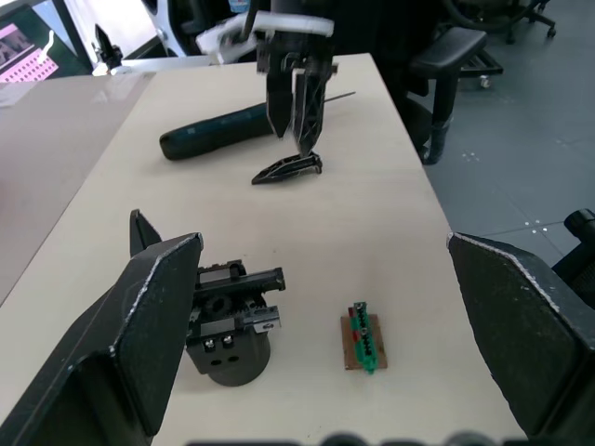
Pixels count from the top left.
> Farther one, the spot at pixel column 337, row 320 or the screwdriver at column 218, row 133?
The screwdriver at column 218, row 133, it's more distant.
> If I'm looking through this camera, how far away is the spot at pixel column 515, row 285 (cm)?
Roughly 7.1 cm.
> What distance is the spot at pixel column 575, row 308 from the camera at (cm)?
6.2 cm, roughly.
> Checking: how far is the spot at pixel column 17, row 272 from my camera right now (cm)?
32.8 cm or so.
